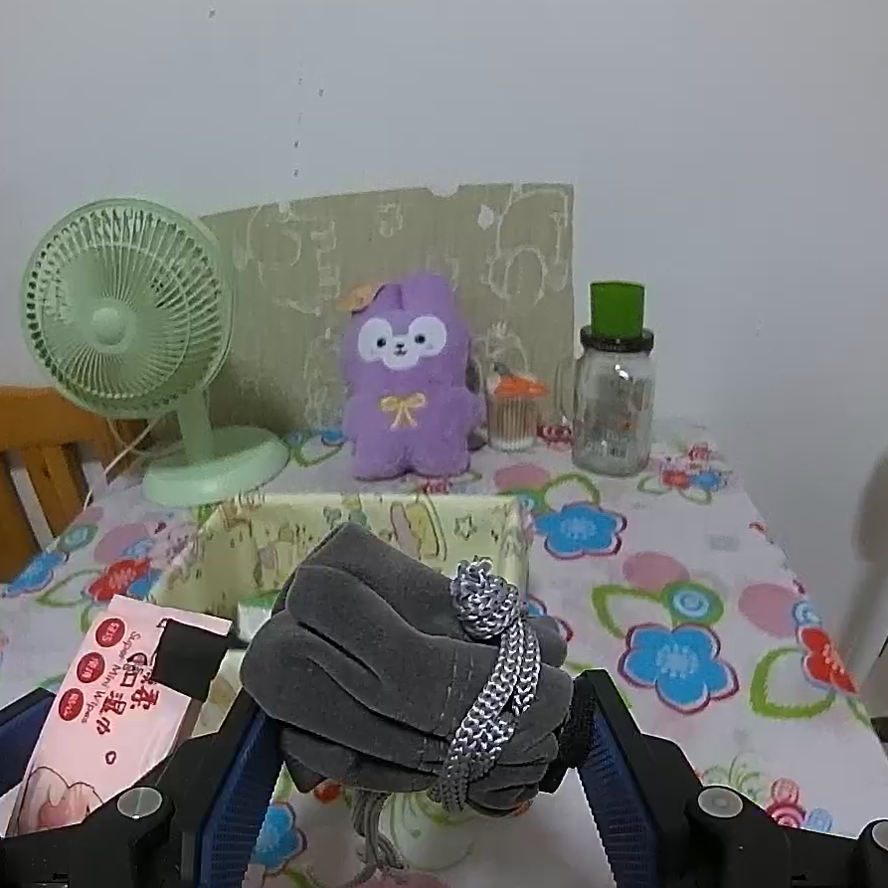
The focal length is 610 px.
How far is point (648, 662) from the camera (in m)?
0.370
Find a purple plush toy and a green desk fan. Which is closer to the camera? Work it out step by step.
Purple plush toy: pixel (414, 409), depth ≈ 58.4 cm
Green desk fan: pixel (126, 301), depth ≈ 45.2 cm
Depths: 45.2 < 58.4
Answer: green desk fan
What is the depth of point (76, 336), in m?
0.465
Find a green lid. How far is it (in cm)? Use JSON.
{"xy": [613, 301], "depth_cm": 50.9}
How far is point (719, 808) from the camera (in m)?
0.071
